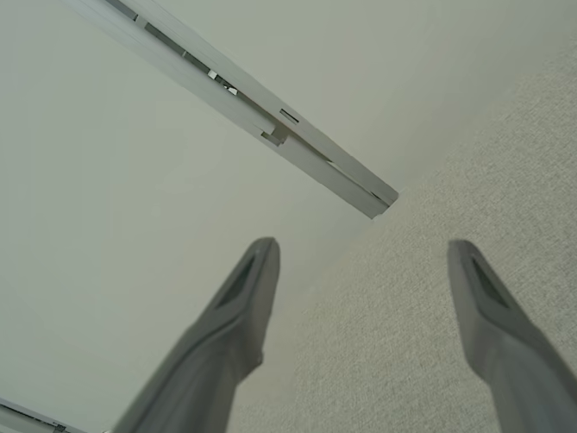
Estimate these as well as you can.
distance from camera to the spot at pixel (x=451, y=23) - 24.7 inches
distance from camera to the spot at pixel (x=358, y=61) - 26.5 inches
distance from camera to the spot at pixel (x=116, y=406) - 44.1 inches
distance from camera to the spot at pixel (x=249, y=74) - 27.7 inches
